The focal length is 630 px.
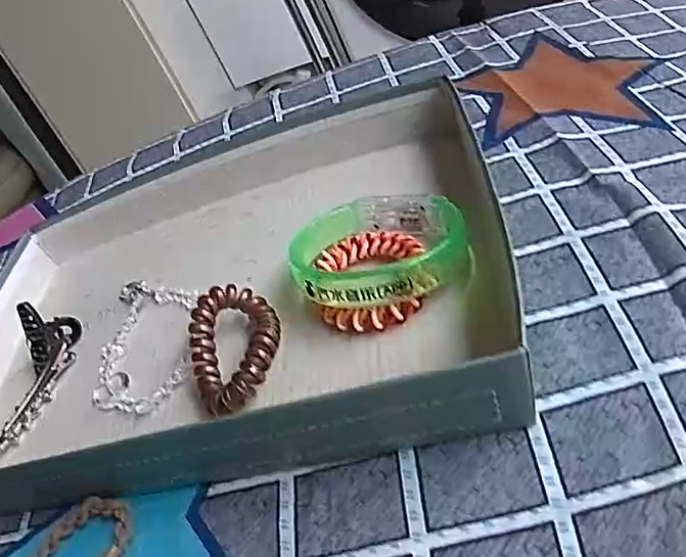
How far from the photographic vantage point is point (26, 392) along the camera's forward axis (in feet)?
1.02

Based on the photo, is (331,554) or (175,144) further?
(175,144)

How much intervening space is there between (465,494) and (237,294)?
0.13 metres

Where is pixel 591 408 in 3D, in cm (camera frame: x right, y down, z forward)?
(8.1, 3.9, 18.9)

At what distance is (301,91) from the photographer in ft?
1.55

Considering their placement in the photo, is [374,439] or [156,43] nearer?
[374,439]

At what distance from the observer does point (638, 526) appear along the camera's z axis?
154 millimetres

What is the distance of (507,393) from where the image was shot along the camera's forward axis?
18.1 cm

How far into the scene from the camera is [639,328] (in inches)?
8.14

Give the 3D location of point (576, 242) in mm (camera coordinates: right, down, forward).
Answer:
(96, -18, 251)

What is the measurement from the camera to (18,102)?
3.477ft

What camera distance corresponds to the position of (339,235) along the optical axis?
28.6 centimetres

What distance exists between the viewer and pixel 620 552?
5.92 inches

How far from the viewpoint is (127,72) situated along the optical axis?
1.03m

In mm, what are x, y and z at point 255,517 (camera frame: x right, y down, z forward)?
(-30, 81, 201)

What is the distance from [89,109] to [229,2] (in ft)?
1.31

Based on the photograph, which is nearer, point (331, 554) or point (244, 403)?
point (331, 554)

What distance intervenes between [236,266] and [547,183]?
0.516 ft

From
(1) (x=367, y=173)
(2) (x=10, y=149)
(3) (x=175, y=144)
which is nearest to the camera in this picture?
(1) (x=367, y=173)

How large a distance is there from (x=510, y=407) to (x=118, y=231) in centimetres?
29.9

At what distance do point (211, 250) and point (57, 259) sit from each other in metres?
0.15

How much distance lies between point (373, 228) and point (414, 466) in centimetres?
12.1

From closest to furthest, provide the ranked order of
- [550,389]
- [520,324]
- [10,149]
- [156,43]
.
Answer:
[520,324] → [550,389] → [156,43] → [10,149]
